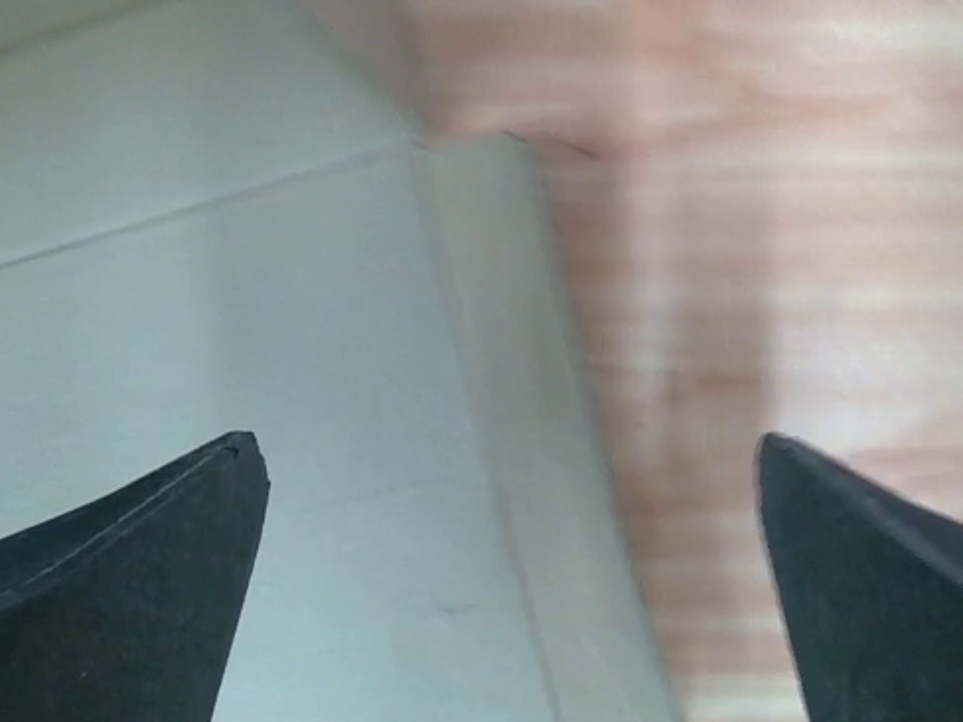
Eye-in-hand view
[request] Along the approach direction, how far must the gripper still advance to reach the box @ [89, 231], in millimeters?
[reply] 103 mm
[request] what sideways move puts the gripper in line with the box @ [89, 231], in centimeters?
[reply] 11.9 cm left
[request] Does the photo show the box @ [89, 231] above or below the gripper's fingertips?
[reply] above
